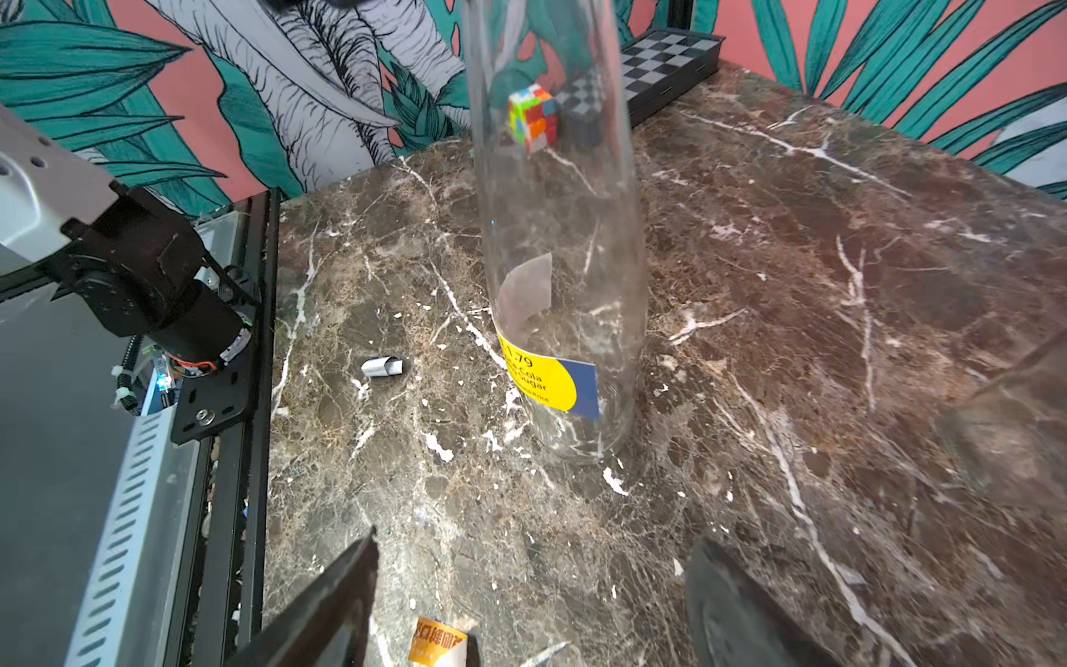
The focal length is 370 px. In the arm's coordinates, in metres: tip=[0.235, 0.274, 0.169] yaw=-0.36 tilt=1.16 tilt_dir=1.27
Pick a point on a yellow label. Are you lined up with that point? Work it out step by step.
Yellow label: pixel (542, 378)
Going straight down, the gripper lands at: (568, 622)
Error right in the image ≈ -0.001 m
Error up in the image ≈ 0.086 m
Image right, in the arm's axes = (cos(yaw), sin(yaw)) = (cos(-0.36), sin(-0.36)) = (0.936, -0.352)
Image up, in the arm's axes = (-sin(yaw), cos(yaw)) = (0.352, 0.936)
Move = error right × image right + error up × image up = -0.001 × (0.936, -0.352) + 0.086 × (0.352, 0.936) = (0.029, 0.081) m
Goal = tip + move = (0.235, 0.274) + (0.029, 0.081) = (0.264, 0.355) m
Length of the move = √(0.029² + 0.081²) = 0.086 m
Lined up (within 0.02 m)? 0.086 ≥ 0.02, so no
